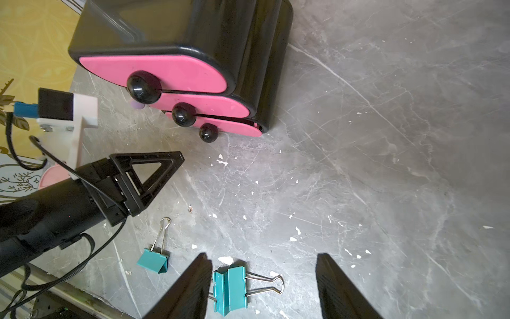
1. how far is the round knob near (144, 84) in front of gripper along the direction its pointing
12.5 cm
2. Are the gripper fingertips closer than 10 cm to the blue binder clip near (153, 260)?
no
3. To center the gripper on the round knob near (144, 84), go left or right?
left
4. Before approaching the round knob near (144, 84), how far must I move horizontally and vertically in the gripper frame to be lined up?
left by 11.6 cm, up by 7.1 cm
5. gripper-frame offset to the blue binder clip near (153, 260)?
left by 18.6 cm, down by 19.4 cm, forward by 13.9 cm
